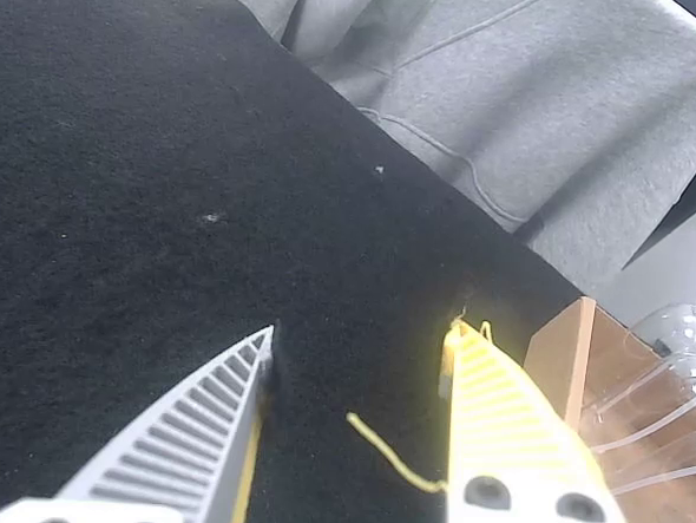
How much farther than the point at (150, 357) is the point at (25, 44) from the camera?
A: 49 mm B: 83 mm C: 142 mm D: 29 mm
B
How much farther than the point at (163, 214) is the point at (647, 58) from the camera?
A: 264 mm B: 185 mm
A
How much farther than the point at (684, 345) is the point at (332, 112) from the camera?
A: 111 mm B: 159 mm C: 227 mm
B
